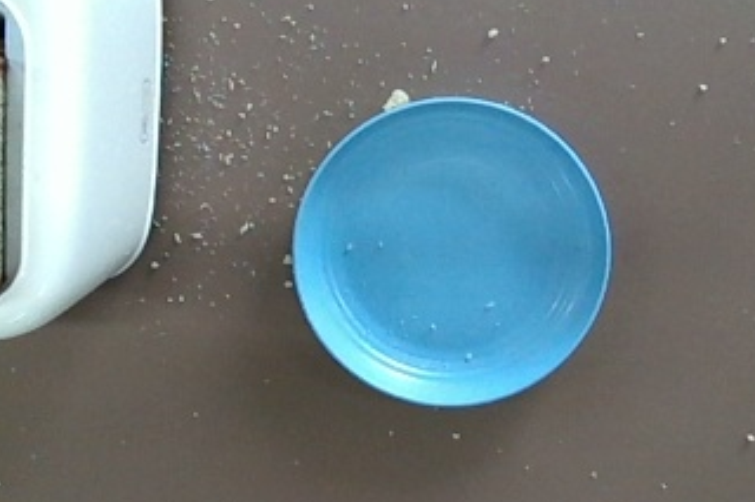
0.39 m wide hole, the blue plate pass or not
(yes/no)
Yes.
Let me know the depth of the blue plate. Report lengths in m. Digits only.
0.584
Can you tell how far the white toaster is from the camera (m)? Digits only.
0.447
